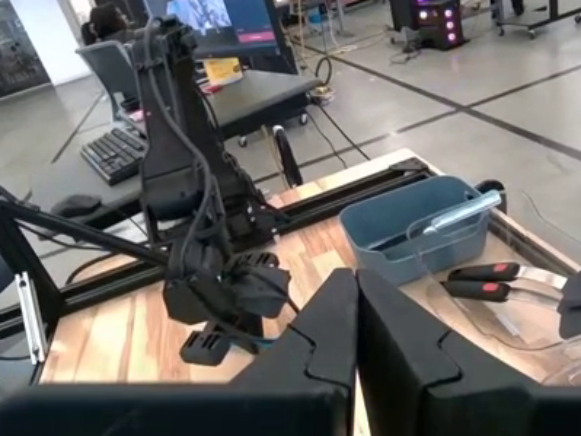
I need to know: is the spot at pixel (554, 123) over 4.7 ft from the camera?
Yes.
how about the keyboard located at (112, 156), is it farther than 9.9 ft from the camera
No.
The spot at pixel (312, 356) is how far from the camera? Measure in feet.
0.2 ft.
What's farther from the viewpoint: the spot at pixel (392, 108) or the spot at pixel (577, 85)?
The spot at pixel (392, 108).
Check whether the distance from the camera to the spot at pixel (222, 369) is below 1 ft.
No.
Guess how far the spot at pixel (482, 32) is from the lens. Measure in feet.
16.6 ft.
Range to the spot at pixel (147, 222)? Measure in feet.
1.7 ft.
